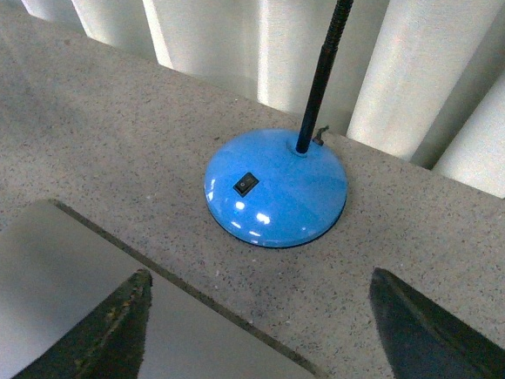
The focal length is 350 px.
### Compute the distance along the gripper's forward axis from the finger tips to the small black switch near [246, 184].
Roughly 20.3 cm ahead of the tips.

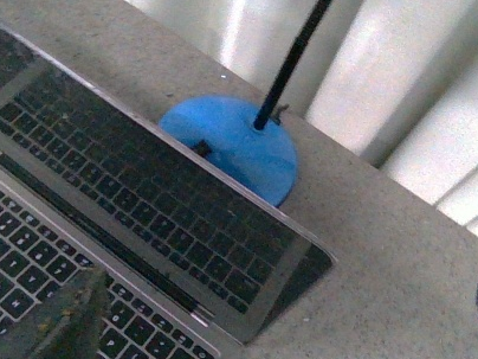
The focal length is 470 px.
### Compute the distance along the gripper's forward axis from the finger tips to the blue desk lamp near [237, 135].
Roughly 32.2 cm ahead of the tips.

